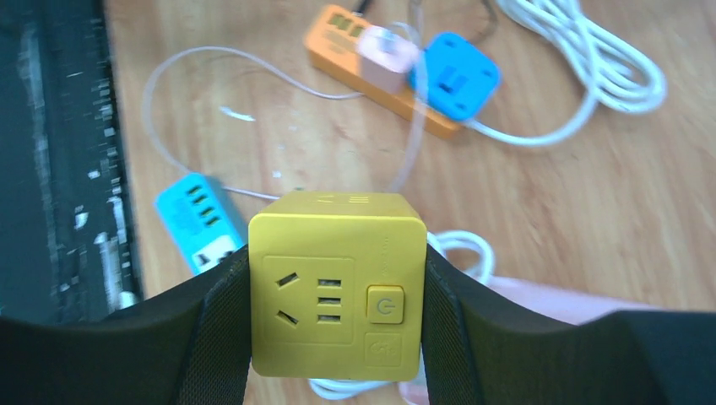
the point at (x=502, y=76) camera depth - 353mm
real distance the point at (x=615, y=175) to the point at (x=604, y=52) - 113mm
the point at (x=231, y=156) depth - 343mm
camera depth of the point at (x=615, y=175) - 338mm
